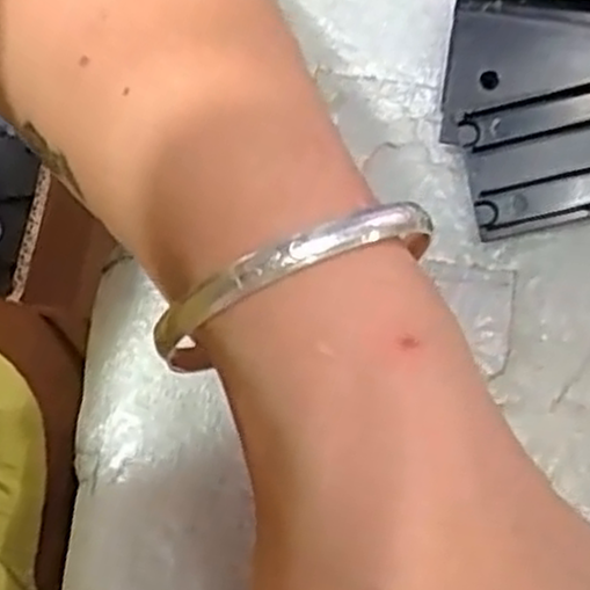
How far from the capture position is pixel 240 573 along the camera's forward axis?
0.21m

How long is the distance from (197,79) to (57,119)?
38 millimetres

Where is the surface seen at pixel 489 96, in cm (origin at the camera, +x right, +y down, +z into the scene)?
(5.2, -5.2, 24.8)

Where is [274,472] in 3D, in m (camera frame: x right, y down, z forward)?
(-0.003, 0.028, 0.143)

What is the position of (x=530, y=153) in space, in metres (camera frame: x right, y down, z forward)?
(0.062, -0.037, 0.245)

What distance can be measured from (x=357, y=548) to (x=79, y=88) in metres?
0.11

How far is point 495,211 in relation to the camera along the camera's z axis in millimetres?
243

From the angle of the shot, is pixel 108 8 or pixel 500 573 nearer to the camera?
pixel 500 573

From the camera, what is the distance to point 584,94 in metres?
0.24

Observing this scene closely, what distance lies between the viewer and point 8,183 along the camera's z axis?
92.4 cm

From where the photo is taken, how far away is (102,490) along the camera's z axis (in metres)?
0.22

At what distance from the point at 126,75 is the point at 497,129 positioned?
11.0 centimetres

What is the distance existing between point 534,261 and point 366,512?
0.411ft

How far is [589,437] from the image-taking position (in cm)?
22.7

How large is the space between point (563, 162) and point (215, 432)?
115 millimetres

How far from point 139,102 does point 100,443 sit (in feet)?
0.30

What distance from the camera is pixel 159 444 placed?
22.6 centimetres

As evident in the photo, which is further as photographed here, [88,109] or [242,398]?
[88,109]

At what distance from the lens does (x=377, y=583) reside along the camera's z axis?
132 millimetres

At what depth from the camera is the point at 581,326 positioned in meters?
0.24
